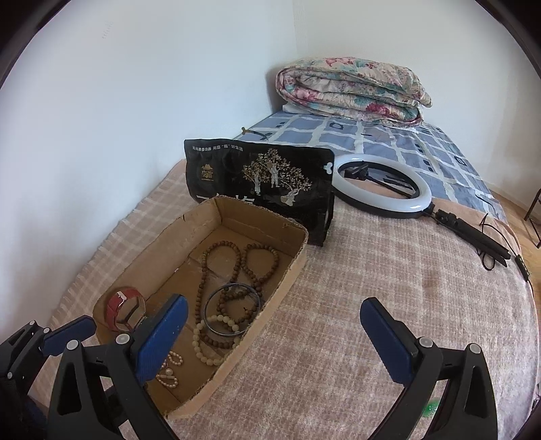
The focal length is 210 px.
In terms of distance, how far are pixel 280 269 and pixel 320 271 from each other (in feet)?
0.178

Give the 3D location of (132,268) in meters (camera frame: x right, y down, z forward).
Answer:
(-0.184, 0.043, 0.228)

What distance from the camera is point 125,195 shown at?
39.3 cm

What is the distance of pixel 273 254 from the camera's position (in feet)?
0.963

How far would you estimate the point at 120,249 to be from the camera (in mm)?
329

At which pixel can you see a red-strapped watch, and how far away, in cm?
(122,308), 19.1 cm

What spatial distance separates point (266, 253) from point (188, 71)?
55.5cm

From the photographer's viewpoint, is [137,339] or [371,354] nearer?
[137,339]

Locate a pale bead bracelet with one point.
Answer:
[205,349]

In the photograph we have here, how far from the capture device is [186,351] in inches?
7.96

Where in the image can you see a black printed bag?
[260,179]

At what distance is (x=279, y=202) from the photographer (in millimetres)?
284

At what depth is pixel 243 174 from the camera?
28.6cm

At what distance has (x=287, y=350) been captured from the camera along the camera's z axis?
207 millimetres

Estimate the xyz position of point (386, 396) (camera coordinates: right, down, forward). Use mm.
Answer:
(125, 176, 150)

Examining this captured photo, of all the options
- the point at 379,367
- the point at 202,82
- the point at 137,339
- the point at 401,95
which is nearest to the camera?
the point at 137,339

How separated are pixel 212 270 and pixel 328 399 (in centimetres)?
22.2

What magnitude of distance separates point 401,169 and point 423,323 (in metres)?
0.402

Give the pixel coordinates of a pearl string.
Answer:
(169, 372)

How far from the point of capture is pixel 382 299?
0.236m

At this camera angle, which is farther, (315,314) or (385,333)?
(315,314)

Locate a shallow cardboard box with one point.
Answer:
(287, 270)

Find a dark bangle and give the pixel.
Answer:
(233, 311)
